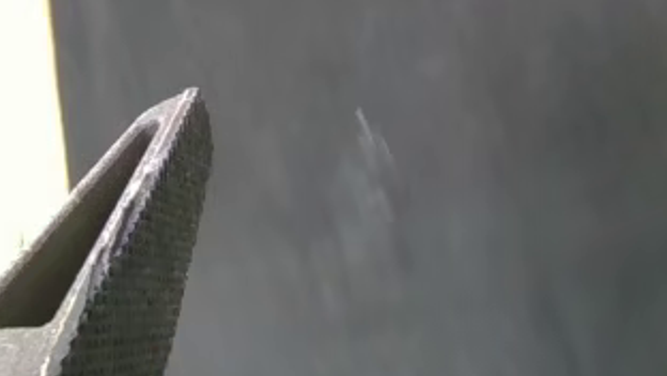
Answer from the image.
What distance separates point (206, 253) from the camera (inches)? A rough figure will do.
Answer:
18in
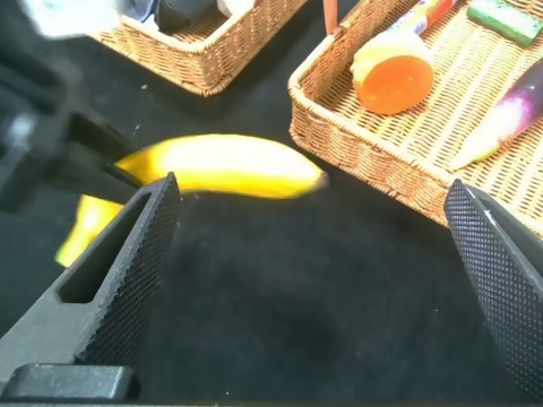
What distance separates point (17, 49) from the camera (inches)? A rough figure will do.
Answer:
8in
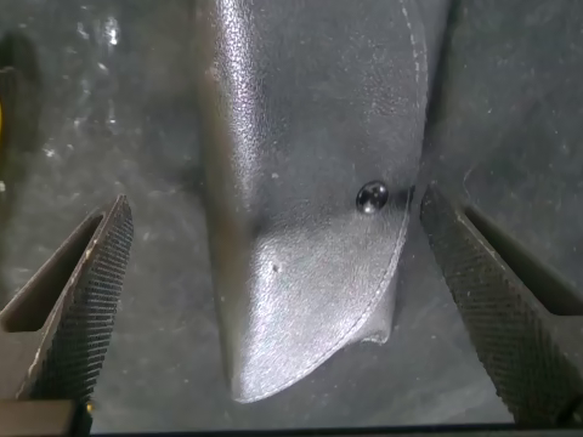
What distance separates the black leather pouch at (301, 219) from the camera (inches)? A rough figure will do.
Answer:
5in
